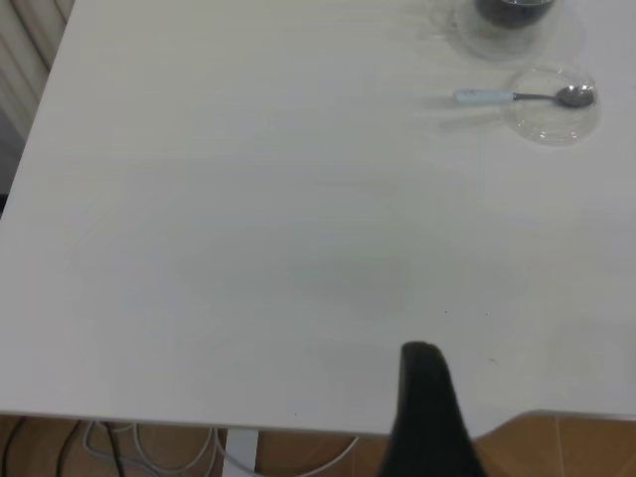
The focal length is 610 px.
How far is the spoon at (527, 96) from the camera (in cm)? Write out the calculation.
Real size ≈ 12.7 cm
Endpoints: (454, 96), (593, 96)
Size in pixels = 593 - 454 = 139 px
Distance from the camera = focal length · real size / size in pixels = 610 · 12.7 / 139 = 55.7 cm
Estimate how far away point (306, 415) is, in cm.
45.1
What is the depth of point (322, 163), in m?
0.544
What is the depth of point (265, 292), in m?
0.492
